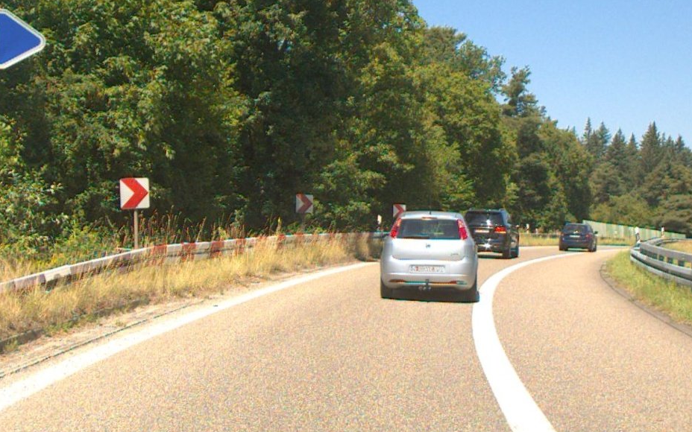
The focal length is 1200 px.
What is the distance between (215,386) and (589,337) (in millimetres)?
6197

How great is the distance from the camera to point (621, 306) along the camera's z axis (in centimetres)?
1987

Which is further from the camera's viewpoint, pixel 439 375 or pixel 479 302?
pixel 479 302

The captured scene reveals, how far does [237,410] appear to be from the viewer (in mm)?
8678

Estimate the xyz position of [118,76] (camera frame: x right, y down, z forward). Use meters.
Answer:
(-4.96, -2.90, 26.26)

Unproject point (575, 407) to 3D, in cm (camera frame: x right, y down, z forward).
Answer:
(177, 141, 930)

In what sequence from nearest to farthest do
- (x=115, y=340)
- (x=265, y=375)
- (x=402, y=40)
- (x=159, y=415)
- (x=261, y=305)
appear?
1. (x=159, y=415)
2. (x=265, y=375)
3. (x=115, y=340)
4. (x=261, y=305)
5. (x=402, y=40)

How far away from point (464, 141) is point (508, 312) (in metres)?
61.0

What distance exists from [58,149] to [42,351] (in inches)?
523

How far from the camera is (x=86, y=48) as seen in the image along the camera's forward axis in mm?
24788

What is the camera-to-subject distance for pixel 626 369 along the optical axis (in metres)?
11.6

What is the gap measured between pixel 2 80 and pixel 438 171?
48.9m

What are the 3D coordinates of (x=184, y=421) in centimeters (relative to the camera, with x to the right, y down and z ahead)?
(-109, 132, 810)

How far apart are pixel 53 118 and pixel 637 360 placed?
47.4 ft

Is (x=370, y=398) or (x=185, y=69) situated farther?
(x=185, y=69)

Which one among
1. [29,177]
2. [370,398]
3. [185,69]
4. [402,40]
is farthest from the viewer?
[402,40]

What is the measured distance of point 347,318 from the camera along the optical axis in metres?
15.9

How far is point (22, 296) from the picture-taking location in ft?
42.7

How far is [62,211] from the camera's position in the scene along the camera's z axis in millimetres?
21689

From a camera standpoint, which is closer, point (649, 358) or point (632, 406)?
point (632, 406)

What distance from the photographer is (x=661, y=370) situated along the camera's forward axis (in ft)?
38.1

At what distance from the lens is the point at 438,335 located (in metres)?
14.1

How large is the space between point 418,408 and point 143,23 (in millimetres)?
19083
